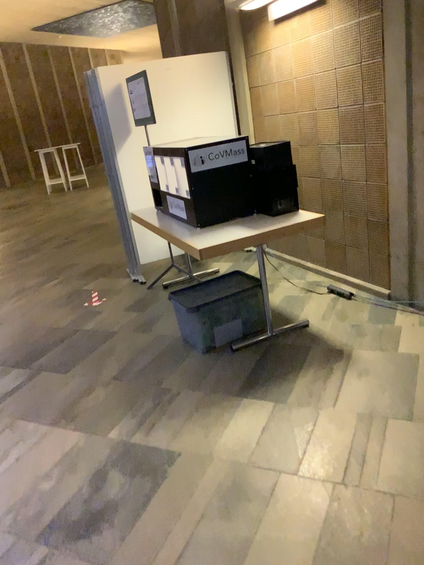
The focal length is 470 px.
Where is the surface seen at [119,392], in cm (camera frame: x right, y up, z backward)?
(-53, -67, -268)

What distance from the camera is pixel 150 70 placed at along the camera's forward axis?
165 inches

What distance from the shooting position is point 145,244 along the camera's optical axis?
15.3 feet

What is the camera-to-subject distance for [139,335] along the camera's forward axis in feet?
11.1

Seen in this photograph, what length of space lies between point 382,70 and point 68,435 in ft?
8.96

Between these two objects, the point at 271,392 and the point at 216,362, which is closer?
the point at 271,392

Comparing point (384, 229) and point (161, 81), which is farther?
point (161, 81)

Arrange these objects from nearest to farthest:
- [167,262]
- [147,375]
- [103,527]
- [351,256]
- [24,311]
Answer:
1. [103,527]
2. [147,375]
3. [351,256]
4. [24,311]
5. [167,262]

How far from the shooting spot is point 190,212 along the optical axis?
3.06 metres

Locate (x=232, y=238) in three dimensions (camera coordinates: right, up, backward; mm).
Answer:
(121, 220, -2709)

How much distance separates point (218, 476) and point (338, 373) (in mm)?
933

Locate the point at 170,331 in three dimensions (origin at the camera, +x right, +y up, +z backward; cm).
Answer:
(-30, -40, -338)

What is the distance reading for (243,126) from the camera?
4.48 meters

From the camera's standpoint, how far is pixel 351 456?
194cm

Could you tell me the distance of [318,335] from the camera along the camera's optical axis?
2.98 meters

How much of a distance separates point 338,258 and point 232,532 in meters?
2.53

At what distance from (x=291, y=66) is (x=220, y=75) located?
1.06 m

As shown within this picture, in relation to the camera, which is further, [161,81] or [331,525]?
[161,81]

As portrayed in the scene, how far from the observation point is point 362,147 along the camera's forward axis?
316cm

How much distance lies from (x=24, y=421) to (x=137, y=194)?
7.57ft

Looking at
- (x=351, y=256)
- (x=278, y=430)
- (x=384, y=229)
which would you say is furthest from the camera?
(x=351, y=256)

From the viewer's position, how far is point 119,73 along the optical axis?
4.15m

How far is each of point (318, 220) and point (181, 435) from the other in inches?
60.1
